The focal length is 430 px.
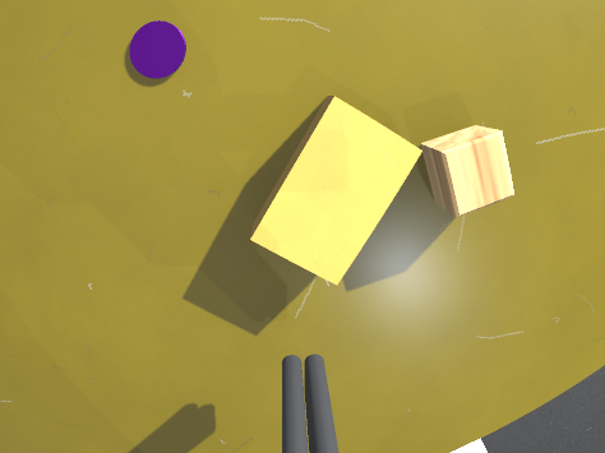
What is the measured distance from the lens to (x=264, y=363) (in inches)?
7.33

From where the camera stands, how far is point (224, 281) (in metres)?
0.173

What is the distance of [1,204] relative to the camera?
6.23 inches

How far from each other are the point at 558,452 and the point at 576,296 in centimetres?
134.0

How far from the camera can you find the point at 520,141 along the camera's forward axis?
0.527 ft

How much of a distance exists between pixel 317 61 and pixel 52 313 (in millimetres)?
163

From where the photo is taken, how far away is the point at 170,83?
148 millimetres

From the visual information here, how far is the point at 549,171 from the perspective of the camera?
16.5 cm

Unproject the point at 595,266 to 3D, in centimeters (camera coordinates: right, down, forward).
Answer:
(14.9, 2.3, 18.2)

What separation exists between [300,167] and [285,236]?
2.4cm

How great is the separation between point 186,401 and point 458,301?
13.6 centimetres

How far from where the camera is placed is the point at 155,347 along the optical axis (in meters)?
0.182

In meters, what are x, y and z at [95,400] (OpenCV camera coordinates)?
(-0.106, 0.093, 0.192)

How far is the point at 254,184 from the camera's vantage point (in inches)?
6.34
